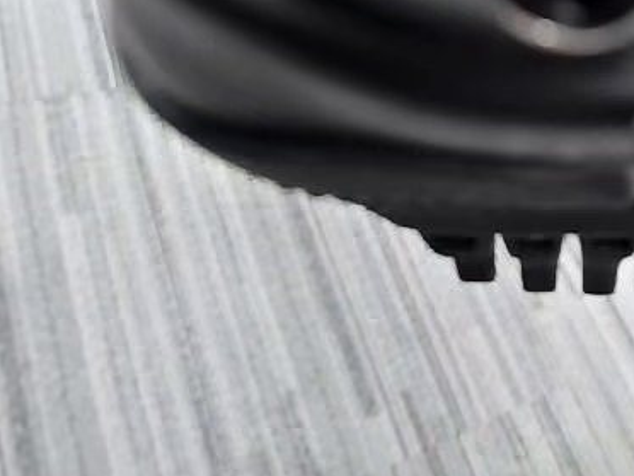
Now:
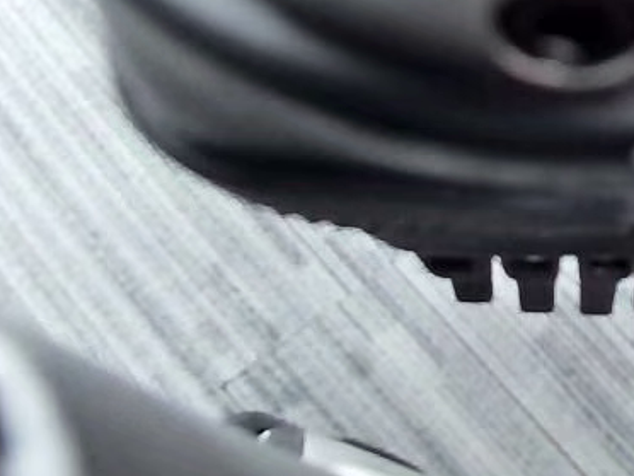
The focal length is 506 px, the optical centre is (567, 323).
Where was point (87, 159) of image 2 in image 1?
[215, 256]
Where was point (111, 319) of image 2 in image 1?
[167, 423]
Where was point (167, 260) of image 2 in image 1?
[248, 376]
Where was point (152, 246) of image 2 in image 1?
[239, 358]
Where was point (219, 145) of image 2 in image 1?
on the gripper
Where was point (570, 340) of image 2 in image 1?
out of view
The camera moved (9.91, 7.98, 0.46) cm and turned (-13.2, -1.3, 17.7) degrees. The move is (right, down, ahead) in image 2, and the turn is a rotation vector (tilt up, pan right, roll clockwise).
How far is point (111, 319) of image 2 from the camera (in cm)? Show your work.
Match in image 1: (167, 423)
Lens distortion: small
Without the rotation = (167, 423) rotated by (13.2, 1.3, -17.7) degrees = (231, 414)
Parallax in x = 231 - 111 = 120 px
Pixels from centre = 231 - 567 = -336 px
Depth = (focal length * move right - pixels from centre * move ahead) / parallax = (506 * 9.91 - (-336) * 0.46) / 120 = (5014.46 - (-154.56)) / 120 = 5169.02 / 120 = 43.1 cm
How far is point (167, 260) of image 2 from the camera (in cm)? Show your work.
Match in image 1: (248, 376)
Lens distortion: small
Without the rotation = (248, 376) rotated by (13.2, 1.3, -17.7) degrees = (282, 351)
Parallax in x = 282 - 167 = 115 px
Pixels from centre = 282 - 567 = -285 px
Depth = (focal length * move right - pixels from centre * move ahead) / parallax = (506 * 9.91 - (-285) * 0.46) / 115 = (5014.46 - (-131.1)) / 115 = 5145.56 / 115 = 44.7 cm
